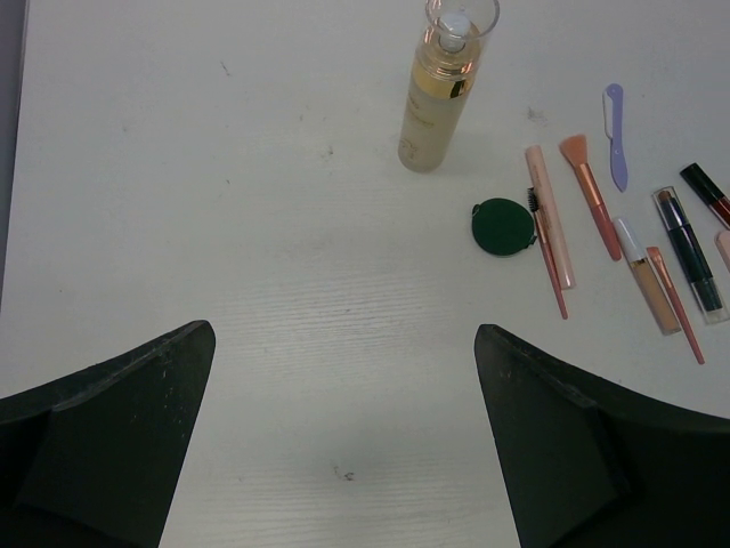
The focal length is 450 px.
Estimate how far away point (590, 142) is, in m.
0.40
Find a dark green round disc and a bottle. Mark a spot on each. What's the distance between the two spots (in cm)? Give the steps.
Dark green round disc: pixel (503, 227), depth ~ 38.0 cm
Bottle: pixel (449, 50), depth ~ 25.9 cm
Offset in the image plane ~ 11.3 cm
Depth offset = 38.0 - 25.9 = 12.1 cm
Distance = sqrt(offset in the image plane**2 + depth offset**2) = sqrt(11.3**2 + 12.1**2) = 16.6 cm
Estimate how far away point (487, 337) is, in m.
0.14
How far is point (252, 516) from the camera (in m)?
0.34
